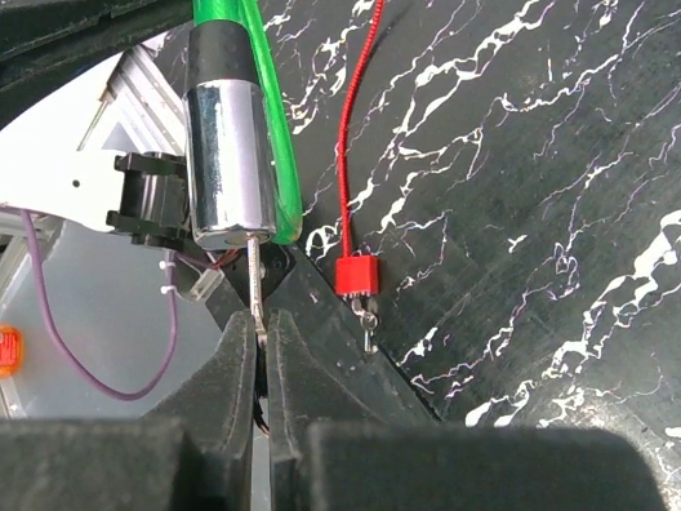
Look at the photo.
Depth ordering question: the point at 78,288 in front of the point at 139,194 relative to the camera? No
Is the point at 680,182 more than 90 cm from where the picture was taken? No
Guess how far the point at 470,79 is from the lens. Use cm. 45.4
